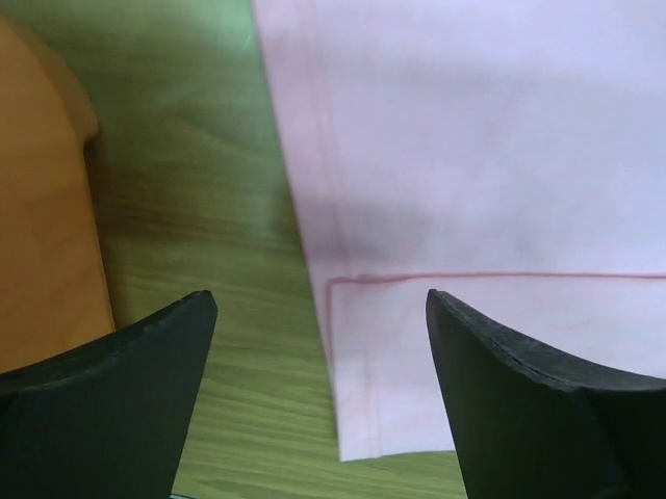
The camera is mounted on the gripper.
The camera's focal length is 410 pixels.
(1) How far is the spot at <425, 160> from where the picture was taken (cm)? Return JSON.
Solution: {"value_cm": 17.4}
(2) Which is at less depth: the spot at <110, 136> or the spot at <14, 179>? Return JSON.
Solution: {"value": "spot at <14, 179>"}
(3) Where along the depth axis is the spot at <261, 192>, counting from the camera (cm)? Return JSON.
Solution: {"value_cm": 18.7}
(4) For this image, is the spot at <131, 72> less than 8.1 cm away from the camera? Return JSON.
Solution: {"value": false}
